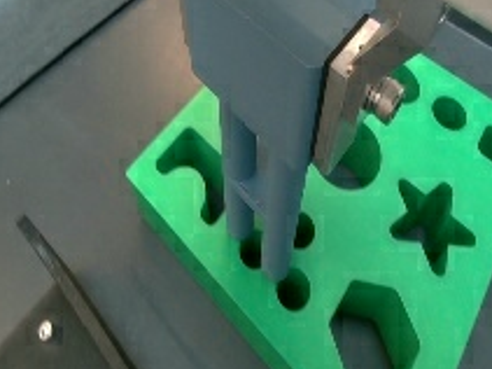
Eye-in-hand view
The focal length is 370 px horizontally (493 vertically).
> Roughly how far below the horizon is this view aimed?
Around 59 degrees.
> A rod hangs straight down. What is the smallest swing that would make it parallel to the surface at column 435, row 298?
Around 89 degrees.
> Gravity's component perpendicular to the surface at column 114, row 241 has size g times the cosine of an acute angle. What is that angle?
Around 0 degrees.
